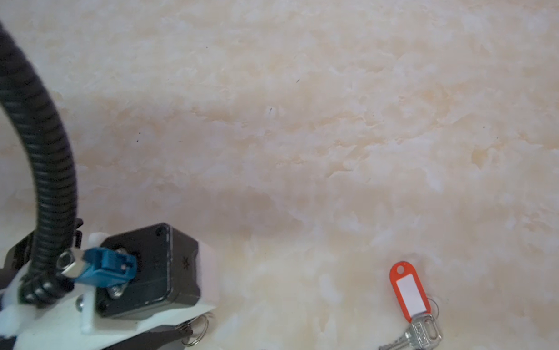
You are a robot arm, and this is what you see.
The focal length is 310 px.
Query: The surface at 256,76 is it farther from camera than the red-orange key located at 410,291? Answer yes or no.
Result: Yes
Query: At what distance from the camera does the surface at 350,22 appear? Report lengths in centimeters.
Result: 38.7 cm
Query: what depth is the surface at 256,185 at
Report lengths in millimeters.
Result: 310 mm
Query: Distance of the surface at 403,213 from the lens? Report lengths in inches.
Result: 10.4 in
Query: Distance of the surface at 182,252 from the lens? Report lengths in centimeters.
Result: 14.8 cm
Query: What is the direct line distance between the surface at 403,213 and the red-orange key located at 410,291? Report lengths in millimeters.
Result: 68 mm
